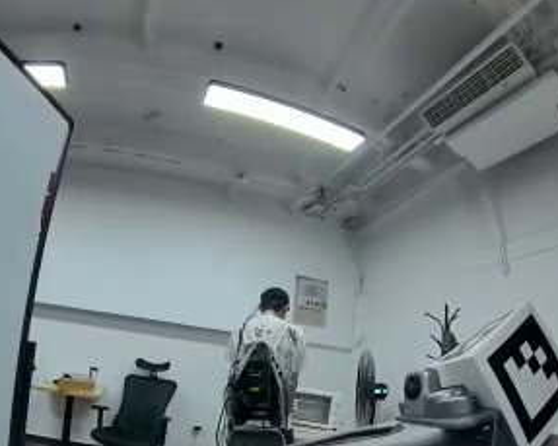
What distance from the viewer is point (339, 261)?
4.009 meters

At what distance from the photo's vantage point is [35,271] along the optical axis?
479 millimetres

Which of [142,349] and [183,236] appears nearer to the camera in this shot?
[142,349]

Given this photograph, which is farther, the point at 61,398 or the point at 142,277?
the point at 142,277

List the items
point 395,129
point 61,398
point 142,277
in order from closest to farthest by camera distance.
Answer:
1. point 61,398
2. point 142,277
3. point 395,129

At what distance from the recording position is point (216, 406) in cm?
262.5

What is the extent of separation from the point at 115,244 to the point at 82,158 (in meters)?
1.114

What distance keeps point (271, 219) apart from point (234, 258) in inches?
28.35

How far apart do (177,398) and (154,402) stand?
1.386ft

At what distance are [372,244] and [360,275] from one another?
1.373 ft

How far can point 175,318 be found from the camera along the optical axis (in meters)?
2.768

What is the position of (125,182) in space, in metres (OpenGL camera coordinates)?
(-1.655, 0.549, -3.102)

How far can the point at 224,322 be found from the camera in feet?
9.859

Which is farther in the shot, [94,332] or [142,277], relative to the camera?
[142,277]

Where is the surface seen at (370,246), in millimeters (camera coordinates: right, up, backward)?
(1175, -263, -4077)

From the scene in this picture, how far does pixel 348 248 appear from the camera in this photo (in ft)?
13.680

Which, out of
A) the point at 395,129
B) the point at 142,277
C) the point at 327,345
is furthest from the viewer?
the point at 327,345

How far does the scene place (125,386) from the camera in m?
2.143

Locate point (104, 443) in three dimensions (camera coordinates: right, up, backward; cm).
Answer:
(-119.4, -161.5, -148.0)

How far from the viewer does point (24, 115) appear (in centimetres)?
48.5

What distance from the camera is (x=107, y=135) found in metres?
2.823

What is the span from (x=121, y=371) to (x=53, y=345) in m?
0.764

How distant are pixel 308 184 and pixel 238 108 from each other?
1.673 metres
